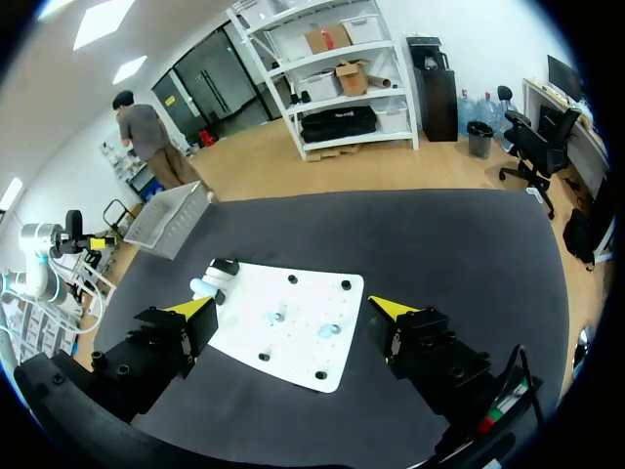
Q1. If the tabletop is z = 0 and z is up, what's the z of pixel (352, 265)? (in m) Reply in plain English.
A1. It's 0.000 meters up.

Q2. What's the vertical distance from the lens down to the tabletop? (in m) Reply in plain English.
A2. It's 0.259 meters up.

